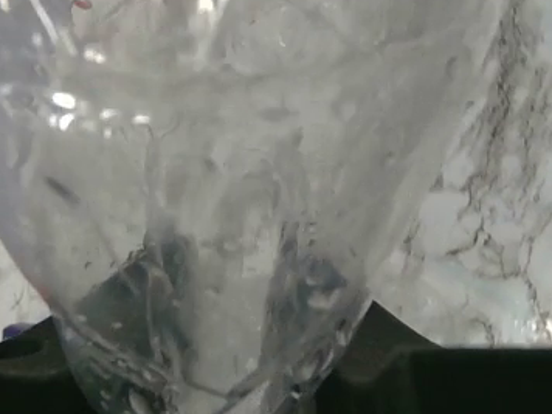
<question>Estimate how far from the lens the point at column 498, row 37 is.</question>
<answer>0.364 meters.</answer>
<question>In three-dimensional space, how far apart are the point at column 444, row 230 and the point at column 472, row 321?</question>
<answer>0.056 meters.</answer>
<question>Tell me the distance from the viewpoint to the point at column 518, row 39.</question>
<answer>0.357 meters.</answer>
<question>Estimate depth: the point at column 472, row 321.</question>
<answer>0.365 meters.</answer>
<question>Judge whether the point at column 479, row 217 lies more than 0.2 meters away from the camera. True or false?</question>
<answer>True.</answer>
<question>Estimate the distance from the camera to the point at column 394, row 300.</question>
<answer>0.393 meters.</answer>
